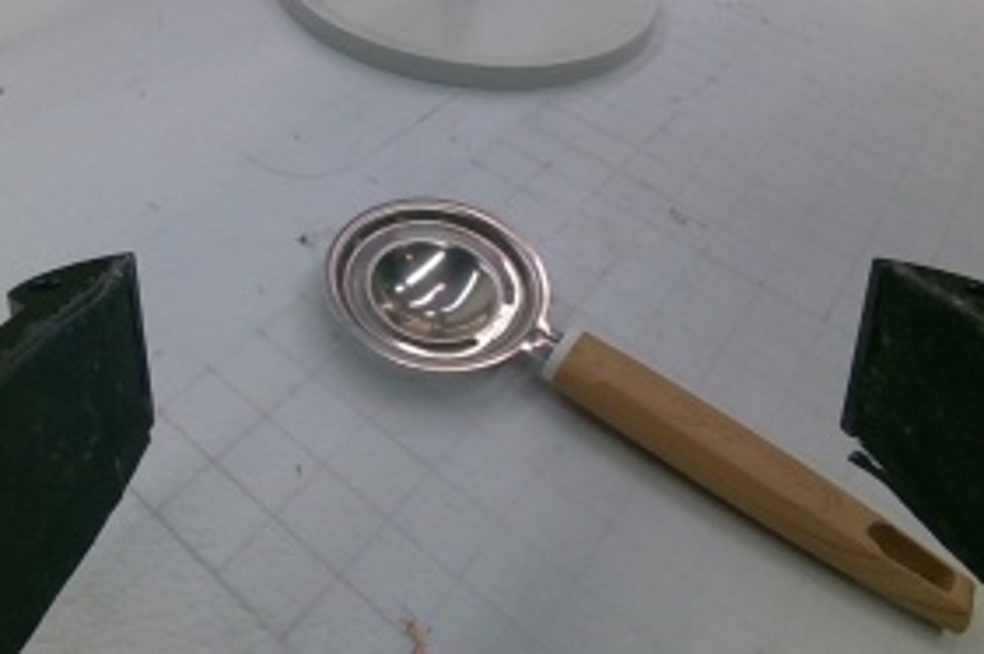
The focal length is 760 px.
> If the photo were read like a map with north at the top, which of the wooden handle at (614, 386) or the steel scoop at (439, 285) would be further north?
the steel scoop
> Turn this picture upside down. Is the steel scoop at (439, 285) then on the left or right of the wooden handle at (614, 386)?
right
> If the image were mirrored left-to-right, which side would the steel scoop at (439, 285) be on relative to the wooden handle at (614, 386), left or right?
right
